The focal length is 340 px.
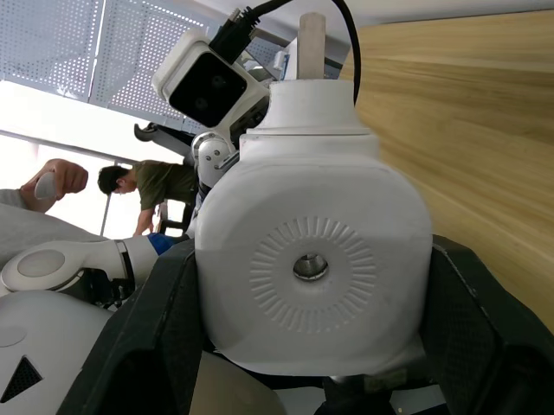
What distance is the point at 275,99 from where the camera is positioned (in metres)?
0.08

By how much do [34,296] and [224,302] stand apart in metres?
0.28

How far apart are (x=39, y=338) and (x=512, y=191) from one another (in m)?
0.39

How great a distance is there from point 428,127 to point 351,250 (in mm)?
363

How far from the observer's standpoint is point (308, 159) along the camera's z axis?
7.5 cm

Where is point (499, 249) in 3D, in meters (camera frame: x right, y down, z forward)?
(0.188, 0.034, 0.284)

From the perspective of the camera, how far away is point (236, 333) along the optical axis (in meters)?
0.08

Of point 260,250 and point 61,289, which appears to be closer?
point 260,250

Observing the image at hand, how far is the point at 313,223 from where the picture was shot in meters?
0.08

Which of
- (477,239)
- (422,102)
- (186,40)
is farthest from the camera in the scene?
(422,102)

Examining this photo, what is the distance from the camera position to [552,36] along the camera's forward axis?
0.28 m

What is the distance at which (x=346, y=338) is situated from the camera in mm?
83

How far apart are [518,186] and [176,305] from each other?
0.31 meters

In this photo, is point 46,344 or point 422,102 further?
point 422,102

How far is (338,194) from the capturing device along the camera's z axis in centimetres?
7.4

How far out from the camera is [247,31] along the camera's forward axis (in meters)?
0.21

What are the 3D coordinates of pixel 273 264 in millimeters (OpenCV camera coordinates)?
(-1, 13, 78)

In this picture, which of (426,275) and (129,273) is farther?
(129,273)

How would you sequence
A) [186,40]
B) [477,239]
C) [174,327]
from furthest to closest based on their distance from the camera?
1. [477,239]
2. [186,40]
3. [174,327]

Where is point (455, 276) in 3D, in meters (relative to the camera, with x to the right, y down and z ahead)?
(0.037, 0.014, 0.070)

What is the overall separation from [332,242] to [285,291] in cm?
1.6

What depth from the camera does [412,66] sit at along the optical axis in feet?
1.43

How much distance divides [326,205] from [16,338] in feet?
0.90
